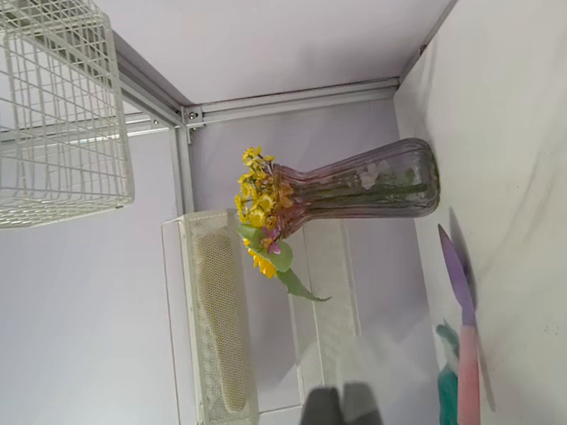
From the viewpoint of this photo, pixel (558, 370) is 14.9 inches away.
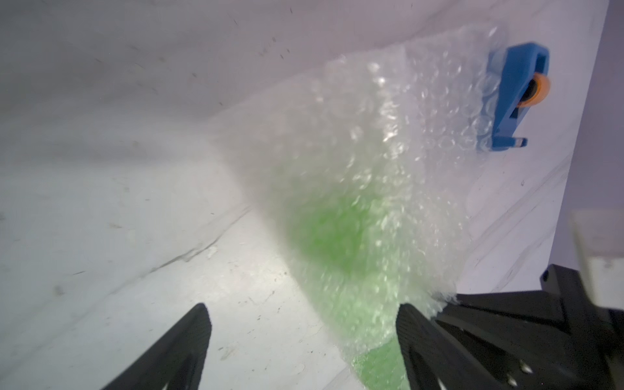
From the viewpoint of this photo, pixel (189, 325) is 3.1 inches away.
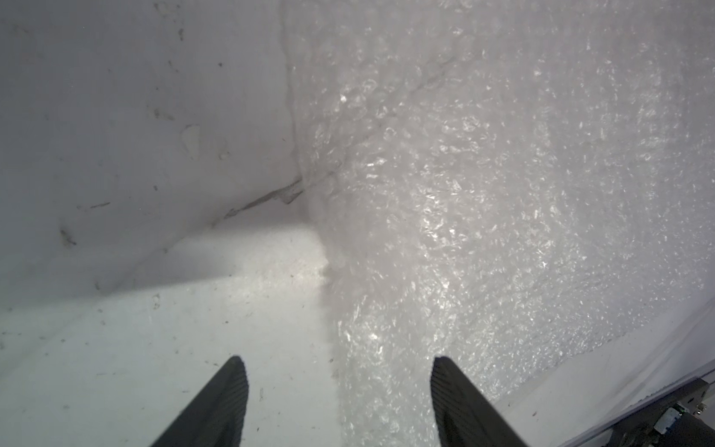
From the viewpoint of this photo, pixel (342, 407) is 6.6 inches away.
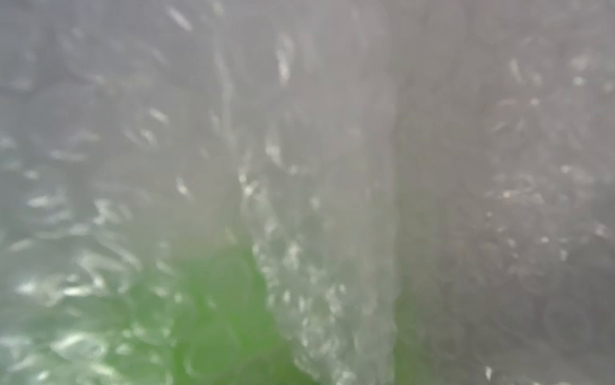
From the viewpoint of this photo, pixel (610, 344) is 2.5 inches away.
